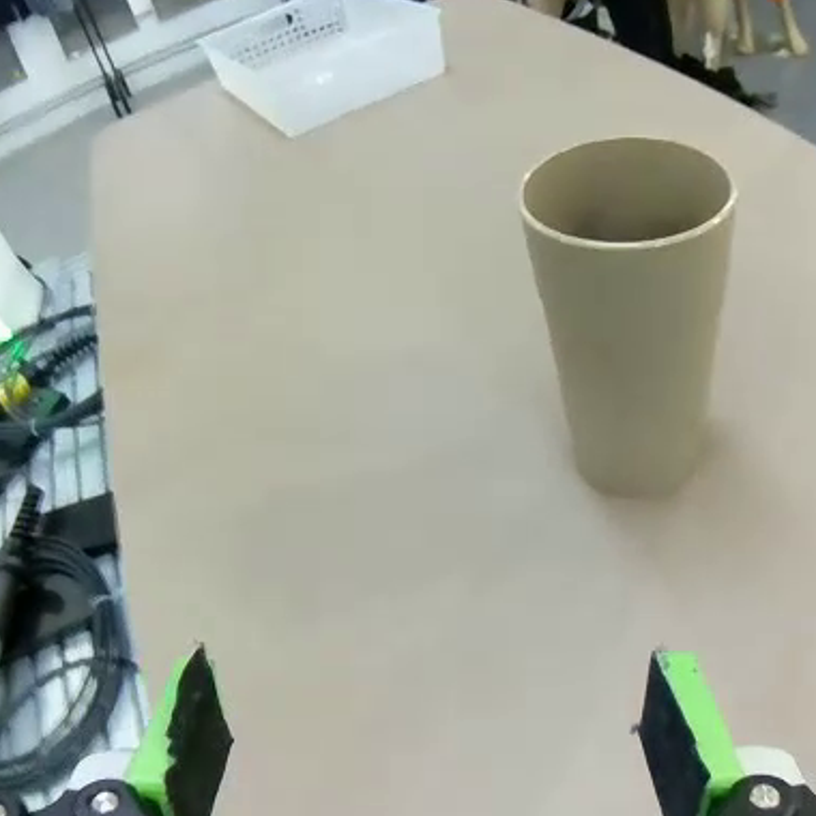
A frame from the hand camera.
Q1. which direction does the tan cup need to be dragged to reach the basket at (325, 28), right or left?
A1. left

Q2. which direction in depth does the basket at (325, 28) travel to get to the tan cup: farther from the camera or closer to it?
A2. closer

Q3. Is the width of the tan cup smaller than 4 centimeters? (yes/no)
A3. no

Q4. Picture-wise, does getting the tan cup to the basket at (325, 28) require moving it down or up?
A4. up

